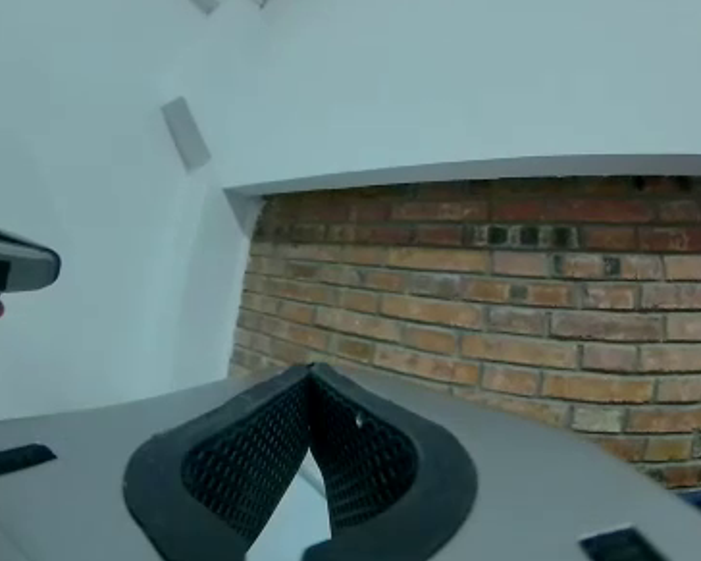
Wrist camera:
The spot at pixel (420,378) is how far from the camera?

64.6 centimetres.

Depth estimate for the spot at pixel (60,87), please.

About 43.5 centimetres from the camera.

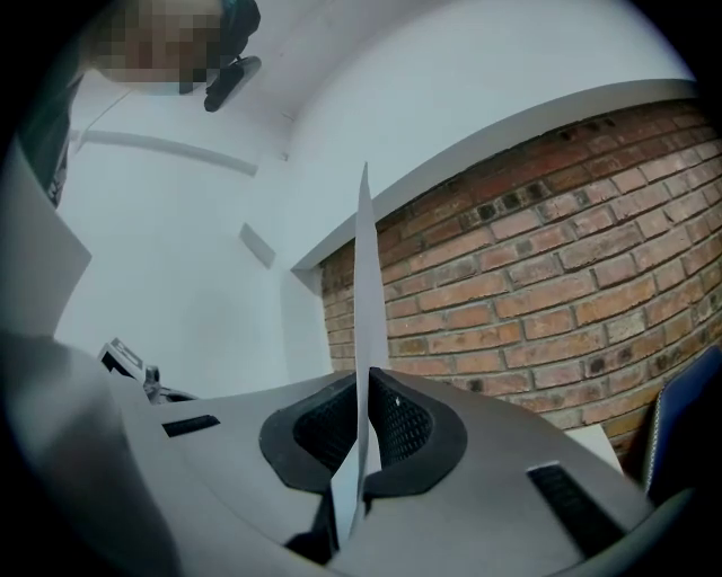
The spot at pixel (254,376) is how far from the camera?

61.3 centimetres.

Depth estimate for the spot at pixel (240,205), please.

About 77.4 centimetres from the camera.

